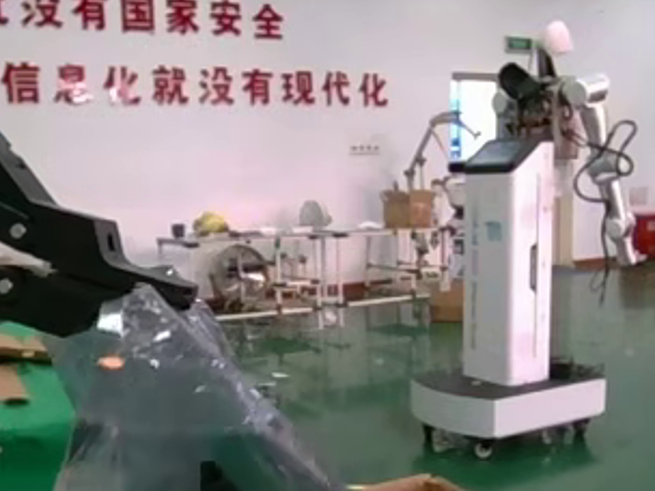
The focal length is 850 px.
Operator: Could you check which is nearer to the camera, point (158, 169) or point (572, 438)? Reply in plain English.
Robot: Looks like point (572, 438).
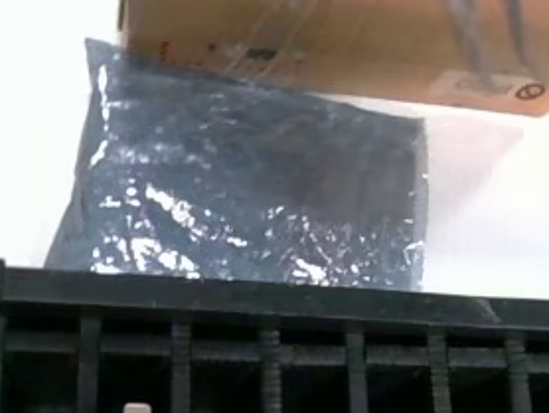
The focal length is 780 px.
Operator: Could you check which is nearer to the camera, point (439, 281) or point (34, 307)? Reply in plain English.
Robot: Looks like point (34, 307).
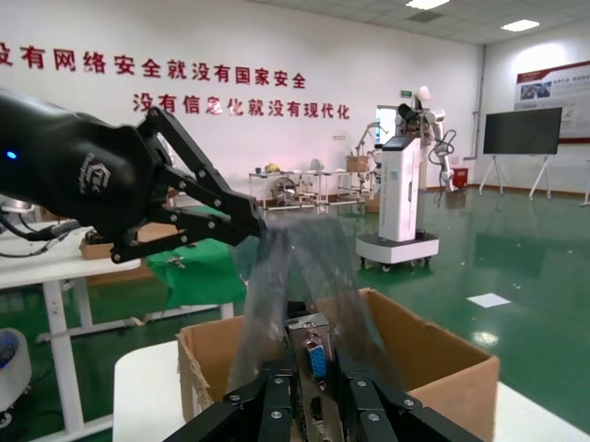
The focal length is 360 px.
Operator: Could you check which is nearer to the camera, the graphics card at (313, 354) or point (289, 50)? Reply in plain English.
Robot: Looks like the graphics card at (313, 354).
